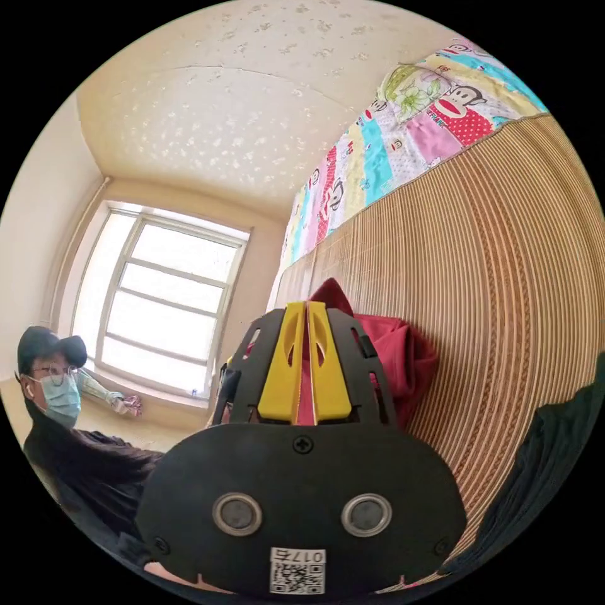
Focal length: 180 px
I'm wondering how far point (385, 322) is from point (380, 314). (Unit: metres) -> I get 0.055 meters.
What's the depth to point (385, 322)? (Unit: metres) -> 0.382 meters or so.
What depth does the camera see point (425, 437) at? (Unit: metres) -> It's 0.235 meters away.
